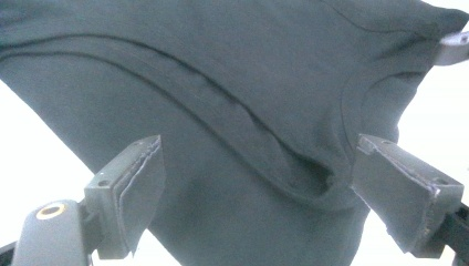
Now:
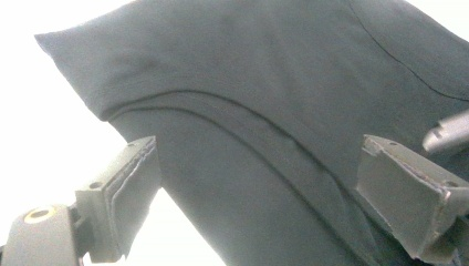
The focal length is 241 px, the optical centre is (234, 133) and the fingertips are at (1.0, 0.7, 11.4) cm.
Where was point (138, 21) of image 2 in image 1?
out of view
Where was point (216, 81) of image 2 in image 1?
[119, 25]
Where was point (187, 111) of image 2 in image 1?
[85, 55]
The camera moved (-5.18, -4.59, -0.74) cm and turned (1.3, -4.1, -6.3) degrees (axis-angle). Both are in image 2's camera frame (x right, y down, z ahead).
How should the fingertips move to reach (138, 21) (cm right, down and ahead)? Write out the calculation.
Same point in image 1: out of view, so can't triangulate
Depth: about 21.7 cm
Right of the camera = (x - centre x) * depth / focal length = (138 - 234) * 21.7 / 241 = -8.6 cm
Down from the camera = (y - centre y) * depth / focal length = (21 - 133) * 21.7 / 241 = -10.1 cm
Offset = (right, down, depth) - fingertips = (-8.6, -10.1, 21.7) - (1.0, 0.7, 11.4) = (-9.6, -10.8, 10.3) cm
Between the fingers? no
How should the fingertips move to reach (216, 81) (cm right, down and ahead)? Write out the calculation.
Same point in image 1: (119, 25)
Lens distortion: small
With the camera's turn undone = (119, 25) rotated by (-1.3, 4.1, 6.3) degrees = (152, 24)
Disparity in x = 152 - 216 = -64 px
Pixels from centre = 152 - 234 = -82 px
Depth = (focal length * move right - pixels from centre * move ahead) / disparity = (241 * (-5.18) - (-82) * (-0.74)) / (-64) = (-1248.38 - 60.68) / (-64) = -1309.06 / (-64) = 20.5 cm
Right of the camera = (x - centre x) * depth / focal length = (216 - 234) * 20.5 / 241 = -1.5 cm
Down from the camera = (y - centre y) * depth / focal length = (81 - 133) * 20.5 / 241 = -4.4 cm
Offset = (right, down, depth) - fingertips = (-1.5, -4.4, 20.5) - (1.0, 0.7, 11.4) = (-2.5, -5.1, 9.1) cm
Between the fingers? no
